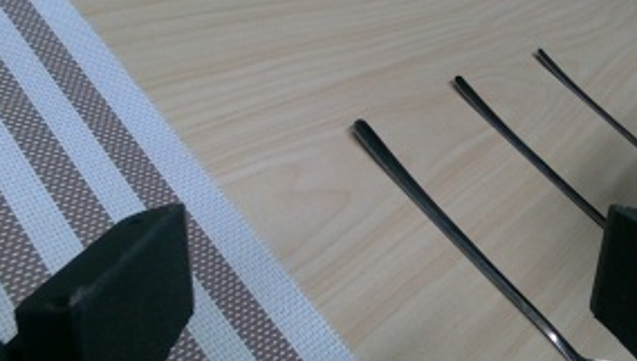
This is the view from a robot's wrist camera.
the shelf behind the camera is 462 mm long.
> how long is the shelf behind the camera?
it's 462 mm long.
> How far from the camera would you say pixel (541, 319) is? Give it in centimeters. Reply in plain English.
Depth: 18.3 cm.
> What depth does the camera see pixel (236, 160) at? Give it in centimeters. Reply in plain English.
Depth: 19.4 cm.
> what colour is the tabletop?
it's a light wood colour.
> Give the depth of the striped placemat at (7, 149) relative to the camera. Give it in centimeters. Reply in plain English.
The camera is 16.9 cm from the striped placemat at (7, 149).
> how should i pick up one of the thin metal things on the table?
grip it gently around the handle
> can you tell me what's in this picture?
three thin, shiny metal handles lie on a pale wooden table next to a striped woven mat, with dark gripper fingers at the edges.
